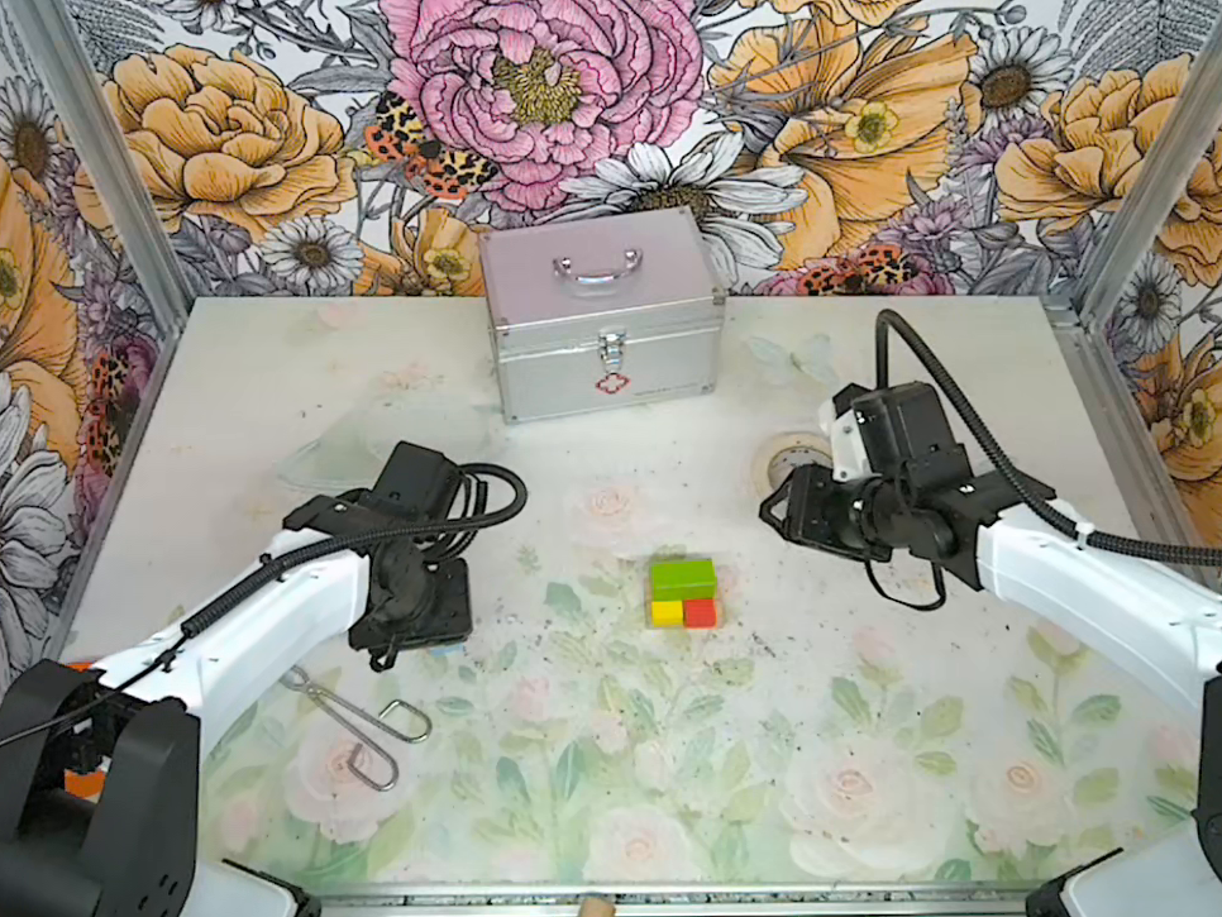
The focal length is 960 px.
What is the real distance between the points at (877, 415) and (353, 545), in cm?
39.1
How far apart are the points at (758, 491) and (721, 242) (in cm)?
34.5
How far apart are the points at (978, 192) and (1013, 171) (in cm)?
4.5
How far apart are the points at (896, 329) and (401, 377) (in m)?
0.647
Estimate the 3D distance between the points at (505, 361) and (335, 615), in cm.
46.6
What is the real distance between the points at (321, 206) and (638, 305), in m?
0.414
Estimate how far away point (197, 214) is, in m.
1.154
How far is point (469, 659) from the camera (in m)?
0.927
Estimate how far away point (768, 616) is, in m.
0.961
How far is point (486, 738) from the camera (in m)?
0.881
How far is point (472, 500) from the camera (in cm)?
77.8
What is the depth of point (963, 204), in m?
1.166
